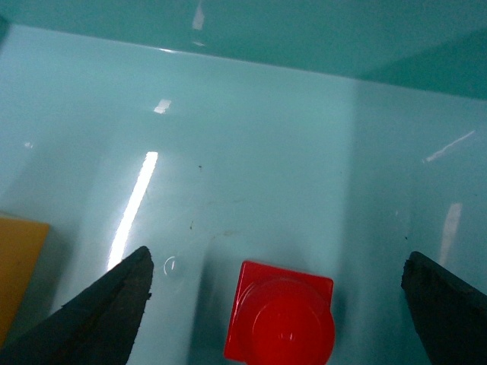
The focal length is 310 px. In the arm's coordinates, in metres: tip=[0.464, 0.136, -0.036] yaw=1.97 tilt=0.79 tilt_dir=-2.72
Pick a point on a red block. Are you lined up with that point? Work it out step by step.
Red block: pixel (281, 323)
Going straight down, the gripper lands at: (274, 258)
Gap right in the image ≈ 0.000 m
Gap up in the image ≈ -0.017 m
Image right, in the arm's axes = (cos(yaw), sin(yaw)) = (cos(1.97), sin(1.97)) = (-0.389, 0.921)
Image up, in the arm's axes = (-sin(yaw), cos(yaw)) = (-0.921, -0.389)
Move = gap right × image right + gap up × image up = 0.000 × (-0.389, 0.921) + (-0.017) × (-0.921, -0.389) = (0.016, 0.007) m
New position = tip + move = (0.464, 0.136) + (0.016, 0.007) = (0.480, 0.143) m
Length of the move = √(0.016² + 0.007²) = 0.017 m
Lined up (within 0.02 m)? 0.017 < 0.02, so yes
